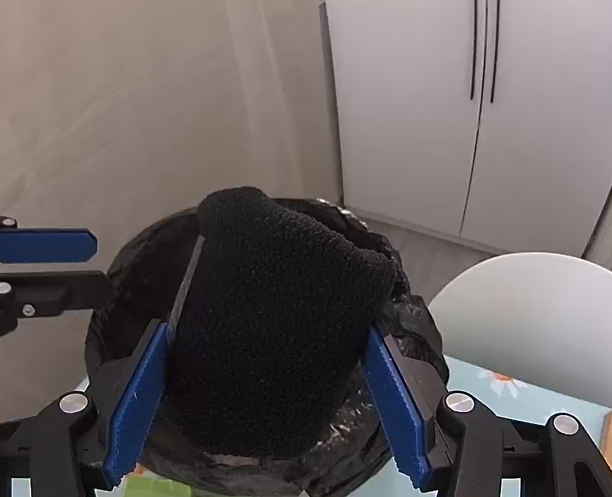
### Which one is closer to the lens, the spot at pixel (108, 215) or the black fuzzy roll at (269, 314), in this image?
the black fuzzy roll at (269, 314)

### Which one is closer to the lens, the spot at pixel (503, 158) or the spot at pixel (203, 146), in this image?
the spot at pixel (203, 146)

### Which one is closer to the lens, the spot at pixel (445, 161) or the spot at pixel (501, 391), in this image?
the spot at pixel (501, 391)

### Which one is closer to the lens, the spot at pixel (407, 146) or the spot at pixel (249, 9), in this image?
the spot at pixel (249, 9)

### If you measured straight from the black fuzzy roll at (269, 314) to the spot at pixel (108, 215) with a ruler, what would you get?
62.7 centimeters

